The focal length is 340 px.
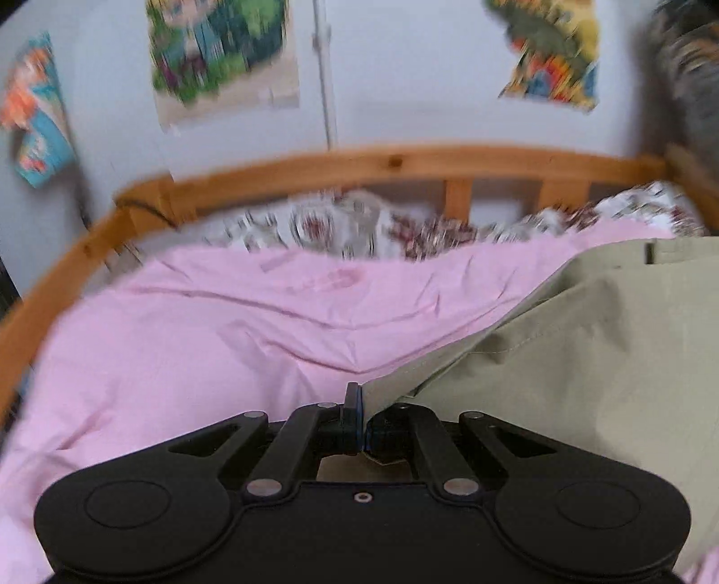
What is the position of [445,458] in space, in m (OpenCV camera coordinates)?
(0.019, 0.034, 0.071)

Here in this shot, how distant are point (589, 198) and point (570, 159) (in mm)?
102

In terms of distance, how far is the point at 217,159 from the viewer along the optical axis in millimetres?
521

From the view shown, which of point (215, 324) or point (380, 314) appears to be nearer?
point (215, 324)

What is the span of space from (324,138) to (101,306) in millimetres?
437

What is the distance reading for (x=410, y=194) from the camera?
551 millimetres

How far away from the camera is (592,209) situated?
50.5 centimetres

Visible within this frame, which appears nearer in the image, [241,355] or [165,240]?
[241,355]

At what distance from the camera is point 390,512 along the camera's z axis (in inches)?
2.11

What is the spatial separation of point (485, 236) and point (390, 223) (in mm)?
164

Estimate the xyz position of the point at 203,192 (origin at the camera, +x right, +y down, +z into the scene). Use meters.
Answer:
(-0.267, -0.196, 0.490)

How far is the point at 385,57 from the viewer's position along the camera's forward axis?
0.443m

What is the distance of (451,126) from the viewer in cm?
52.2

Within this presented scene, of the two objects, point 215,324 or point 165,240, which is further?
point 165,240

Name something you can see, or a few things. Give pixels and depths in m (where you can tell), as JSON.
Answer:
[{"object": "pink bed cover", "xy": [179, 351], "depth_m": 0.265}, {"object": "khaki garment", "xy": [584, 359]}]

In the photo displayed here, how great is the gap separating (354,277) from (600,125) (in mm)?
626

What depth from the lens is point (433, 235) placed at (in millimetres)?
525

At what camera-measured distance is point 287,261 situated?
41.3cm
